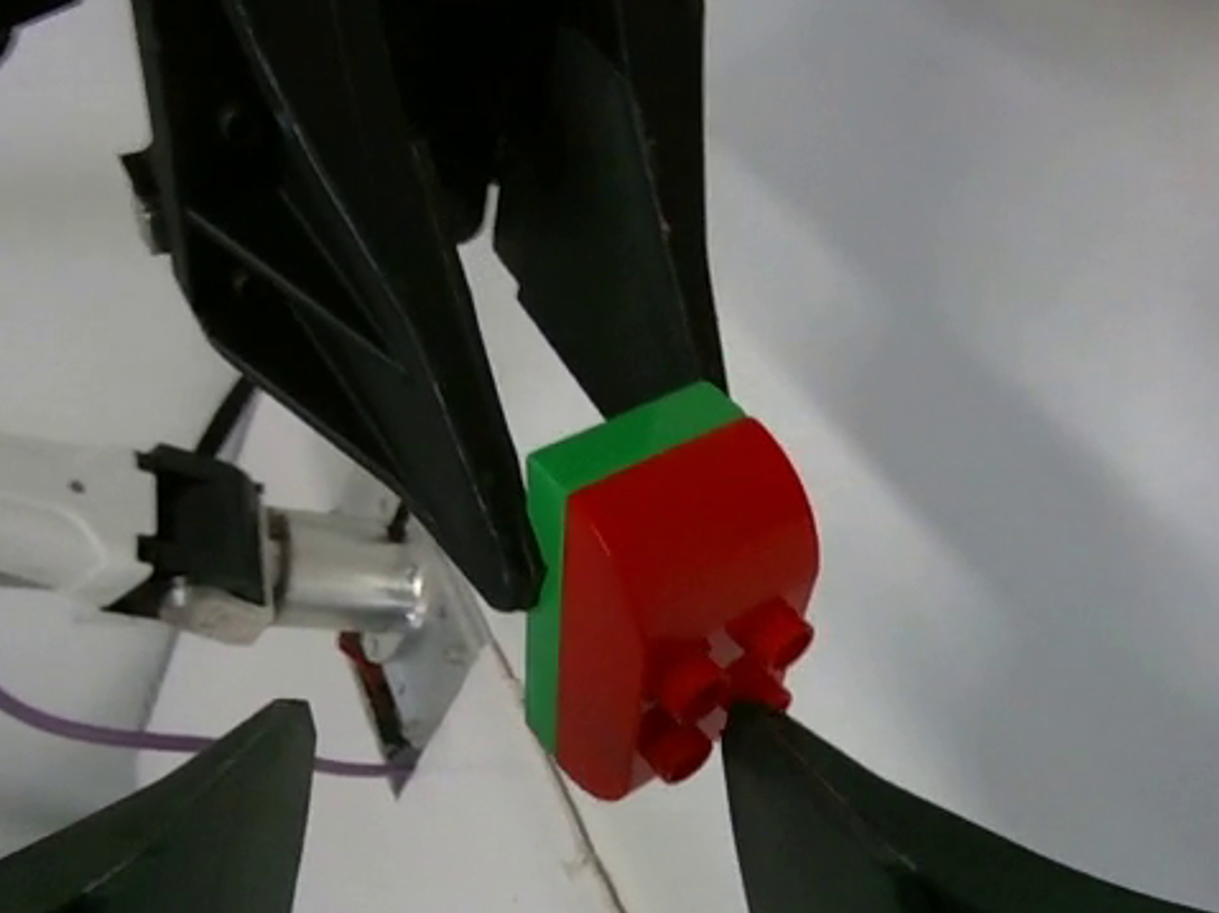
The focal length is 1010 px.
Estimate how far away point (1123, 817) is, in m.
0.249
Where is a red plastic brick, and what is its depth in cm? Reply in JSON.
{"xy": [689, 554], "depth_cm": 12.8}
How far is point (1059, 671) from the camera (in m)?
0.266
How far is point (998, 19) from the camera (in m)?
0.295
